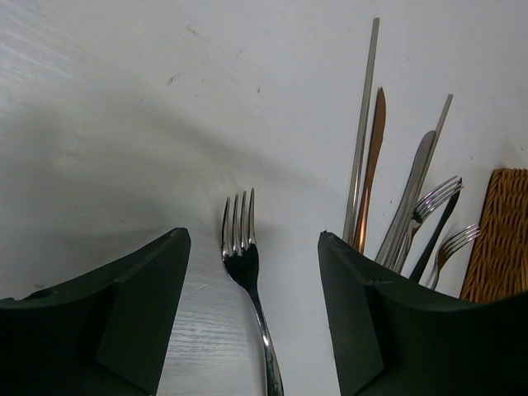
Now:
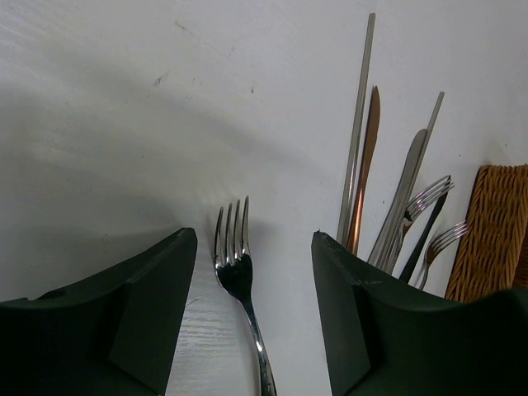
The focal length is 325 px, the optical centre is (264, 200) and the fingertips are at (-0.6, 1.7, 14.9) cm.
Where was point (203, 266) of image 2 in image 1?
[210, 255]
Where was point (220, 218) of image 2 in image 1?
[227, 207]
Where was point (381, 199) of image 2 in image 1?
[388, 198]
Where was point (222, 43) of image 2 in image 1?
[230, 46]
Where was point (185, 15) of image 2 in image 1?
[195, 20]
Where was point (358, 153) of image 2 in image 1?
[363, 152]
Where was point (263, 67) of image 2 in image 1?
[269, 68]
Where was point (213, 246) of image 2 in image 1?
[220, 234]
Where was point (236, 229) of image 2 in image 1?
[242, 220]
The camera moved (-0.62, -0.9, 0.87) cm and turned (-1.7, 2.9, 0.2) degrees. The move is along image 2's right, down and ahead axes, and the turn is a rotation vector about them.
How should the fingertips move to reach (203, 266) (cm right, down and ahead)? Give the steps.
Same point in image 1: (210, 255)
Lens distortion: small
Without the rotation = (210, 255) rotated by (1.7, -2.9, -0.2) degrees = (193, 246)
Shift in y = 246 - 266 = -20 px
Pixels from centre = 246 - 200 = 46 px
Depth = (focal length · move down - pixels from centre · move ahead) / shift = (325 · (-0.9) - 46 · 0.87) / (-20) = (-292.5 - 40.02) / (-20) = -332.52 / (-20) = 16.6 cm
Right of the camera = (x - centre x) · depth / focal length = (203 - 264) · 16.6 / 325 = -3.1 cm
Down from the camera = (y - centre y) · depth / focal length = (266 - 200) · 16.6 / 325 = 3.4 cm
Offset = (right, down, depth) - fingertips = (-3.1, 3.4, 16.6) - (-0.6, 1.7, 14.9) = (-2.5, 1.7, 1.7) cm
Would the fingertips close on that exact spot? no
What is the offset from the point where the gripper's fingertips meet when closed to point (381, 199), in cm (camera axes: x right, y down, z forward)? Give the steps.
Same point in image 1: (388, 198)
Lens distortion: small
Without the rotation = (388, 198) rotated by (1.7, -2.9, -0.2) degrees = (370, 188)
Shift in x = 370 - 381 = -11 px
Pixels from centre = 370 - 264 = 106 px
Depth = (focal length · move right - pixels from centre · move ahead) / shift = (325 · (-0.62) - 106 · 0.87) / (-11) = (-201.5 - 92.22) / (-11) = -293.72 / (-11) = 26.7 cm
Right of the camera = (x - centre x) · depth / focal length = (381 - 264) · 26.7 / 325 = 9.6 cm
Down from the camera = (y - centre y) · depth / focal length = (199 - 200) · 26.7 / 325 = -0.1 cm
Offset = (right, down, depth) - fingertips = (9.6, -0.1, 26.7) - (-0.6, 1.7, 14.9) = (10.2, -1.8, 11.8) cm
Would the fingertips close on that exact spot? no
